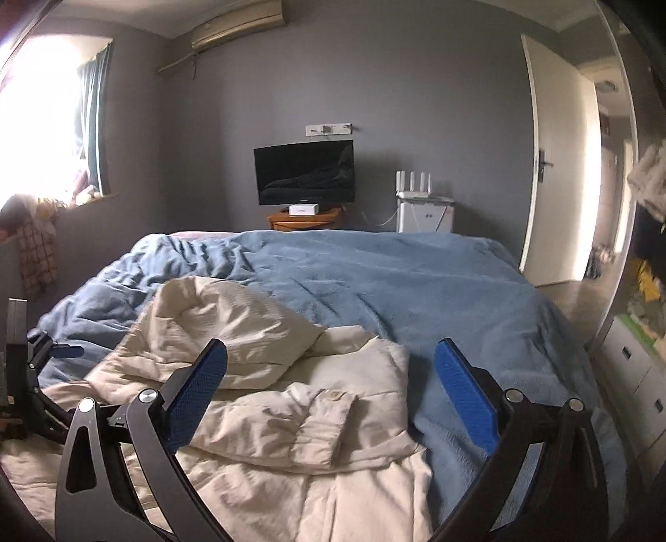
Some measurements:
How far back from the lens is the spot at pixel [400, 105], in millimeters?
about 1530 millimeters
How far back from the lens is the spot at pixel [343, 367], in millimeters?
about 352 millimeters
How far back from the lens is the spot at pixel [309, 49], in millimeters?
about 1440 millimeters
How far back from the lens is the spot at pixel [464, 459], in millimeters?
about 168 millimeters
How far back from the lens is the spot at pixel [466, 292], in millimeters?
about 498 millimeters
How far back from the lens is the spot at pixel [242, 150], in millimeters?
about 1794 millimeters
